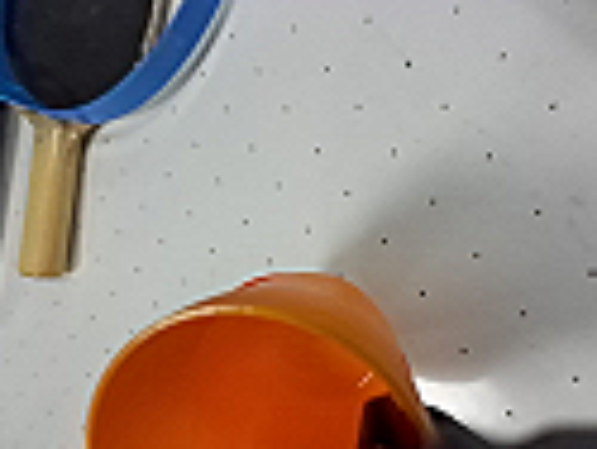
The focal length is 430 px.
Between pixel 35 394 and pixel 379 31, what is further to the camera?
pixel 35 394

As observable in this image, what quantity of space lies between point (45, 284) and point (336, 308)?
26.3cm

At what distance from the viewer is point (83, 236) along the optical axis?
0.277 m

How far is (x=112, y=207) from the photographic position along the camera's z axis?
0.860ft

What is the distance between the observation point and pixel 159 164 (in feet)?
0.787

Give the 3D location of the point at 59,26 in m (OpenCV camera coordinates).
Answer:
(-0.144, -0.121, 0.275)

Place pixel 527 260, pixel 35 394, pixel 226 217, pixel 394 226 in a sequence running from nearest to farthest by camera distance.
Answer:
1. pixel 527 260
2. pixel 394 226
3. pixel 226 217
4. pixel 35 394

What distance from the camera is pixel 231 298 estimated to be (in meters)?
0.100

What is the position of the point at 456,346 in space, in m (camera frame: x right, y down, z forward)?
(0.058, 0.045, 0.156)

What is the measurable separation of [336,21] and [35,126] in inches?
7.69

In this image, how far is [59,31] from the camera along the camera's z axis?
0.275 metres

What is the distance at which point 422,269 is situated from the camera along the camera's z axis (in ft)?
0.533

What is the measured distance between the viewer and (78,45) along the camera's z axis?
0.265m

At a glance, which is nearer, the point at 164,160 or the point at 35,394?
the point at 164,160

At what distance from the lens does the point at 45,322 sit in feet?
0.989

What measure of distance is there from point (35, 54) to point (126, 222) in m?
0.127

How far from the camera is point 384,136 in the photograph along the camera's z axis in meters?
0.170

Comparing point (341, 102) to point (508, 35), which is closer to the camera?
point (508, 35)

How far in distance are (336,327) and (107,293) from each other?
8.38 inches

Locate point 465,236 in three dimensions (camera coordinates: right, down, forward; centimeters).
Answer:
(6.1, 0.4, 15.4)

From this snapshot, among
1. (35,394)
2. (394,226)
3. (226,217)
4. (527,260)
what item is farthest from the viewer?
(35,394)

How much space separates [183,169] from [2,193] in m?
0.182
